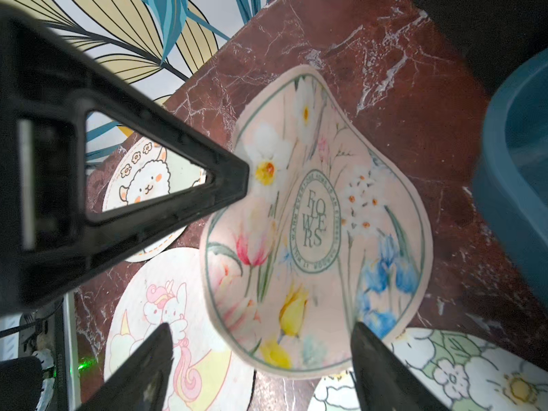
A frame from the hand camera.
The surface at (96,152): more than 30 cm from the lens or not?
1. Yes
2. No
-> 1
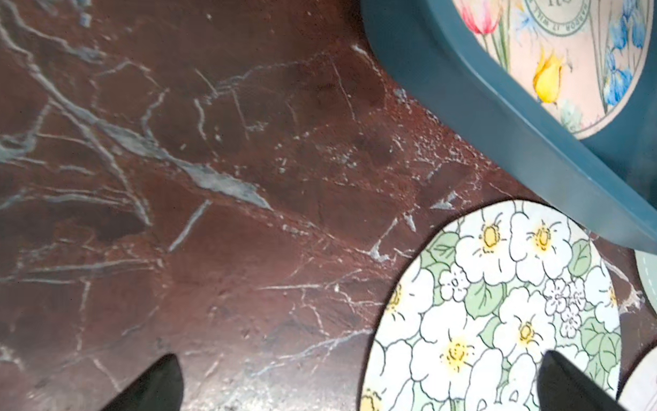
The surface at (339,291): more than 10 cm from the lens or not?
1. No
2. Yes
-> 2
